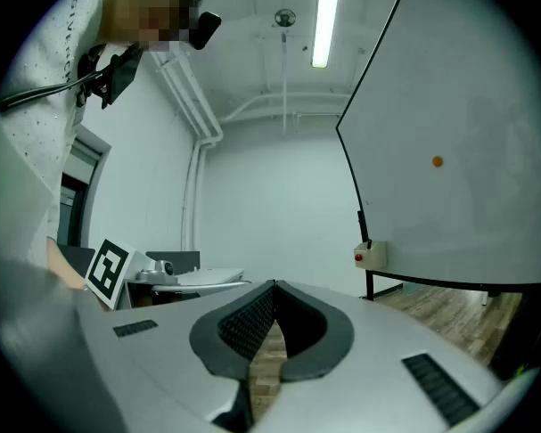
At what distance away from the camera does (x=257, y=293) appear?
0.085 metres

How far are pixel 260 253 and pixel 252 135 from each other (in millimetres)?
2055

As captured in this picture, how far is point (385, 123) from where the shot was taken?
1.328ft

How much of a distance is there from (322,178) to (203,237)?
2.122 m

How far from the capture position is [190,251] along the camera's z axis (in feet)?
5.452

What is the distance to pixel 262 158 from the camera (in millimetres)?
2150

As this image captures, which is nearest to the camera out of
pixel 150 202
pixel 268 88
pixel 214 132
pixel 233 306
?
pixel 233 306

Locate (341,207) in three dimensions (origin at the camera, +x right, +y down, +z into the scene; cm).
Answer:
(110.7, -14.0, 194.4)

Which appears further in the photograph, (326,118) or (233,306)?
(326,118)

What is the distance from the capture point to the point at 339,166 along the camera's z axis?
203.6 centimetres

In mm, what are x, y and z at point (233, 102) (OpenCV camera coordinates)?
(-682, -2028, 1928)

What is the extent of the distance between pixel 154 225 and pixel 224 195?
3.623ft

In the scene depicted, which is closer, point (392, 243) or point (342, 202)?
point (392, 243)

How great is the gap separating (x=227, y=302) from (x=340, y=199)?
221.9 cm

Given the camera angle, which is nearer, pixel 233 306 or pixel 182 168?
pixel 233 306

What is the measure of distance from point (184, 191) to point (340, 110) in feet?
10.221

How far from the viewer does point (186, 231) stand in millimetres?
1778

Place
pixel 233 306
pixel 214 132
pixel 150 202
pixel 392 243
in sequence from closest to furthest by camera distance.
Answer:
pixel 233 306
pixel 392 243
pixel 150 202
pixel 214 132

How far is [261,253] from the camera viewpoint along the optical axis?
1.950m

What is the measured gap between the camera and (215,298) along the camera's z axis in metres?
0.072

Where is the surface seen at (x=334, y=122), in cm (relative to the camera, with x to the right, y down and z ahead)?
(126.3, -184.8, 216.5)

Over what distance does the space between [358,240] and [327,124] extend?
2.196 metres

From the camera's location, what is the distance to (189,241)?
5.957 feet
